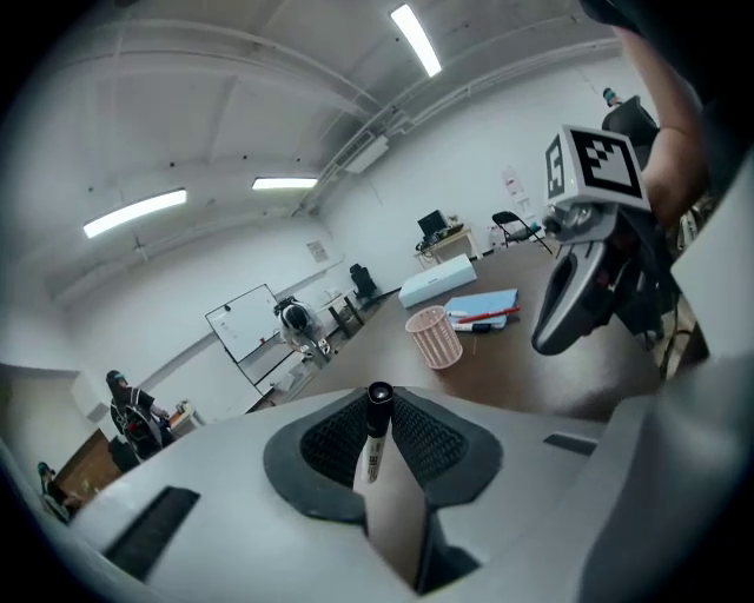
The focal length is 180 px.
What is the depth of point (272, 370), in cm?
270.3
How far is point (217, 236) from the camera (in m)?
2.616
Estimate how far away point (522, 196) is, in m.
2.313
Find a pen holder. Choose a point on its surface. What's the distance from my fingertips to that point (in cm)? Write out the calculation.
Where the fingertips would meet: at (390, 382), depth ≈ 11.0 cm
Pen holder: at (430, 327), depth ≈ 30.4 cm
Ahead = object depth - fingertip depth = 30.4 - 11.0 = 19.4 cm
Right of the fingertips ≈ 8.3 cm
Down from the fingertips ≈ -0.5 cm
Total distance = √(ahead² + right² + down²) = √(19.4² + 8.3² + (-0.5)²) = 21.1 cm
